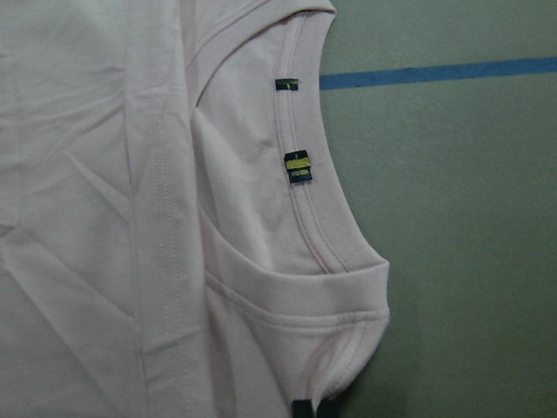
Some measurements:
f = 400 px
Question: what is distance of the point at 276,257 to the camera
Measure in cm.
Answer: About 18.7 cm.

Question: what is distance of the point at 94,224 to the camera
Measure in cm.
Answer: About 19.8 cm.

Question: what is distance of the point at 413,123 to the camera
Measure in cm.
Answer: About 20.9 cm.

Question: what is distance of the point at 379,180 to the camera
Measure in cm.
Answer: About 19.7 cm.

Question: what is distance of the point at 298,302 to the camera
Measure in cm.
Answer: About 17.0 cm.

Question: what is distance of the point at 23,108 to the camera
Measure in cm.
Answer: About 22.6 cm.

